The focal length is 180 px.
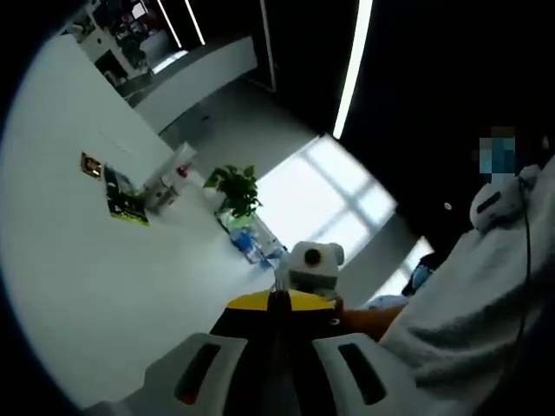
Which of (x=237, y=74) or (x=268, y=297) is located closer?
(x=268, y=297)

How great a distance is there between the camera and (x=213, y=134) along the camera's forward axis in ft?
9.57

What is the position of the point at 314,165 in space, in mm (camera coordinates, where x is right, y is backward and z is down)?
(519, -2755, -647)

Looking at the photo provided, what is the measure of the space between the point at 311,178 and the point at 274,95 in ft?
6.29

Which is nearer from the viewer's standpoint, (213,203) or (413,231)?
(213,203)

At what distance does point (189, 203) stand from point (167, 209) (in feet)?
0.88

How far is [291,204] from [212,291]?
225.4cm

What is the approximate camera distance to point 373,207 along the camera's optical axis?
2.52 metres

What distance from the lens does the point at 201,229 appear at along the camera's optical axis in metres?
0.67

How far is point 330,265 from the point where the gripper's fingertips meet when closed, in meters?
0.13

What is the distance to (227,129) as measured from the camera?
293.6cm

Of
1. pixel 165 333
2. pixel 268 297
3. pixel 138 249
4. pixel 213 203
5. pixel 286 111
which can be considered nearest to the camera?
pixel 268 297

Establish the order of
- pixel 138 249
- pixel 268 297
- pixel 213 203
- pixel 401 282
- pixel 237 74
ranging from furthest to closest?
pixel 237 74 > pixel 401 282 > pixel 213 203 > pixel 138 249 > pixel 268 297

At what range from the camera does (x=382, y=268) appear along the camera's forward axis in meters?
2.27

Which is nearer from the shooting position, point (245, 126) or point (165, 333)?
point (165, 333)

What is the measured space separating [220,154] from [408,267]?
3.49 metres

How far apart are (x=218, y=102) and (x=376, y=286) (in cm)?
428.3

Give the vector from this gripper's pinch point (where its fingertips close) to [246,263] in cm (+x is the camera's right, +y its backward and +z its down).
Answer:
(-16.9, -76.6, 23.2)

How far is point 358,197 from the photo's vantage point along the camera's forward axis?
257.7 cm

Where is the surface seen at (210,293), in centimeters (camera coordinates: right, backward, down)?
(-16.6, -37.7, 20.1)

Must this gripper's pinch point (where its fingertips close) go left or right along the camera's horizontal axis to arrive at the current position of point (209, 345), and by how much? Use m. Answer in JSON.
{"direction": "left", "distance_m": 0.024}

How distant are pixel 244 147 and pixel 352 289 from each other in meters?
2.71

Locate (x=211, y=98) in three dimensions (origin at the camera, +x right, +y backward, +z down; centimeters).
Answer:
(-145.8, -316.7, -229.9)

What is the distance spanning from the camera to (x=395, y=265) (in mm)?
2255

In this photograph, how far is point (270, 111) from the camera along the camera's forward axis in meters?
3.02

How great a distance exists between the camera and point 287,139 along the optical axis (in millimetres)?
2864

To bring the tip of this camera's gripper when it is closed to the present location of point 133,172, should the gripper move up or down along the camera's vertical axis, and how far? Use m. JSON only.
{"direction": "up", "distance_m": 0.154}
